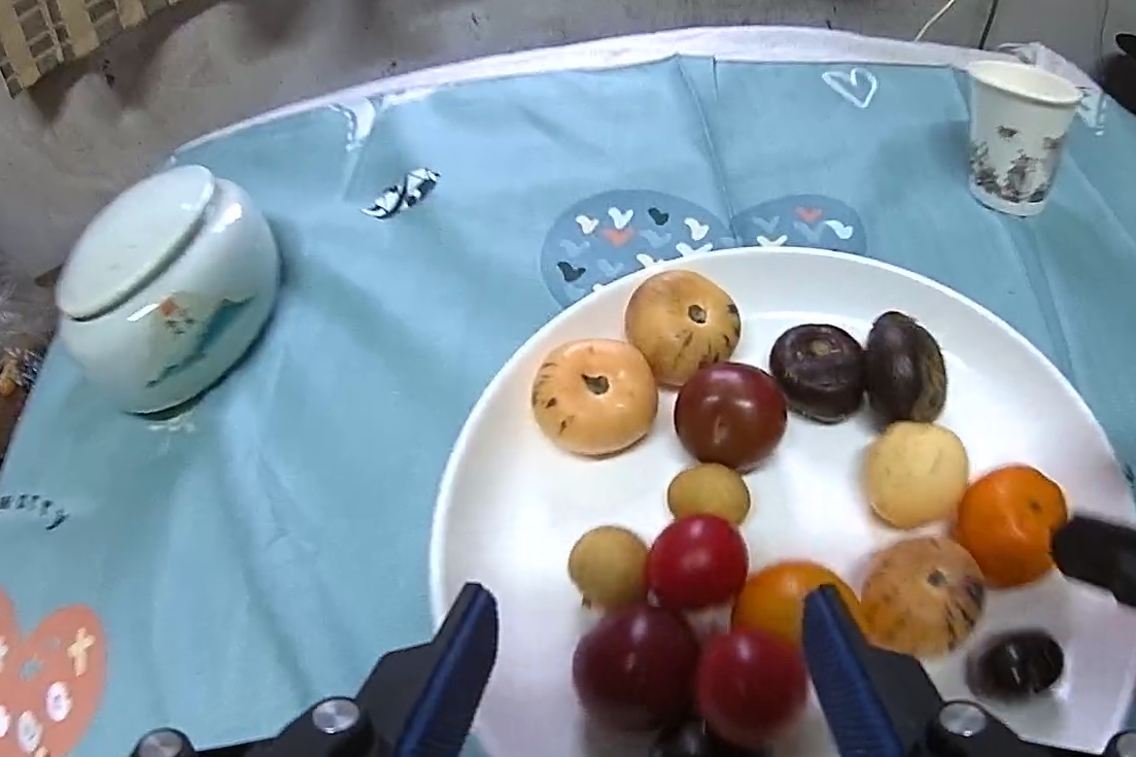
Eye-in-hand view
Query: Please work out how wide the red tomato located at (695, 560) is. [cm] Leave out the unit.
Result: 2.9
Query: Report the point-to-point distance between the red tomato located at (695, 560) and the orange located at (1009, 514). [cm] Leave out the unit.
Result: 10.7
